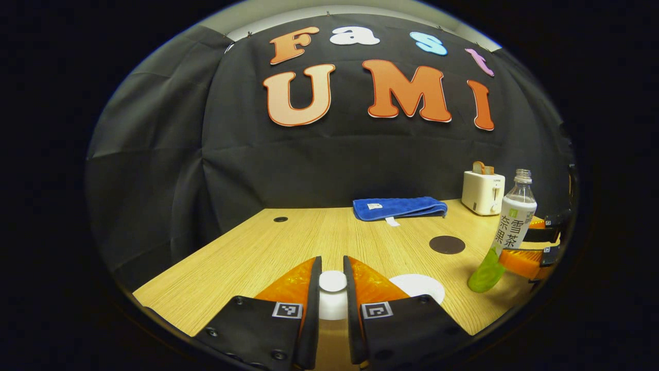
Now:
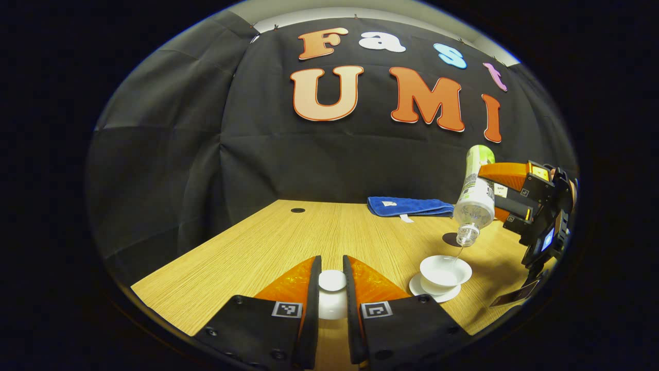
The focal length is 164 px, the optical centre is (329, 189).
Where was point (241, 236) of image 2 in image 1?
[222, 249]
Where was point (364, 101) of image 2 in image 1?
[339, 100]
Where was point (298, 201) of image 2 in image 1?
[283, 209]
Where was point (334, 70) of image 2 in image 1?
[305, 71]
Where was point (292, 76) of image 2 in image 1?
[265, 82]
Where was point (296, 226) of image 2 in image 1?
[276, 236]
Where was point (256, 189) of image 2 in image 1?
[242, 200]
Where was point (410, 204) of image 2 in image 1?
[397, 205]
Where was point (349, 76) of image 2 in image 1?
[321, 75]
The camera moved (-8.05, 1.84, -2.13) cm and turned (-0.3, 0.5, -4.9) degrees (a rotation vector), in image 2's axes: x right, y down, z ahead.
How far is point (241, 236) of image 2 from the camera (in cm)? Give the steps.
In image 1: (222, 249)
Lens distortion: too large to triangulate
Depth by eye ≈ 37.5 cm
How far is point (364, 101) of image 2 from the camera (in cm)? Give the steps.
In image 1: (339, 100)
Lens distortion: too large to triangulate
Depth by eye ≈ 60.5 cm
